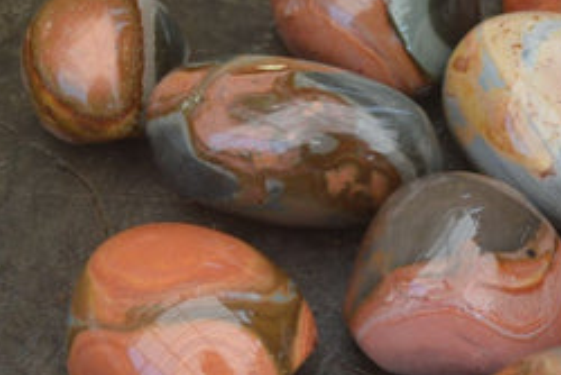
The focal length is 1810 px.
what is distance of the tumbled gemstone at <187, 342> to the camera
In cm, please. Its depth is about 33.6cm.
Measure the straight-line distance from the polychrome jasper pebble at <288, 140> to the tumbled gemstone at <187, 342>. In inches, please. I'd say 1.9in.
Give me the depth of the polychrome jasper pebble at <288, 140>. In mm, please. 362mm.
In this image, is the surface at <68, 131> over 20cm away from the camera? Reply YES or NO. YES
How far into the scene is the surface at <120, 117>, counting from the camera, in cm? The surface at <120, 117> sits about 38.1cm away.
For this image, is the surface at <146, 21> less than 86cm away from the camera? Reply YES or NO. YES
